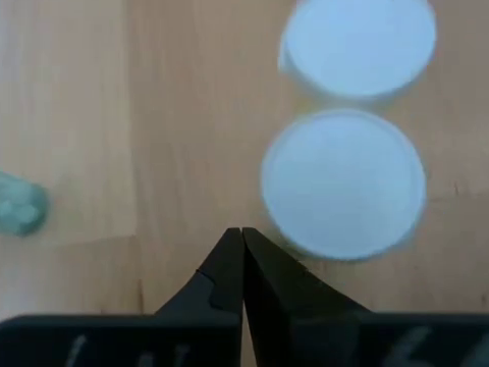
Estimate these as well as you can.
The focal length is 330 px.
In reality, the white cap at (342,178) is 1 in wide.
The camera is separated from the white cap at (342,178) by 2 in.
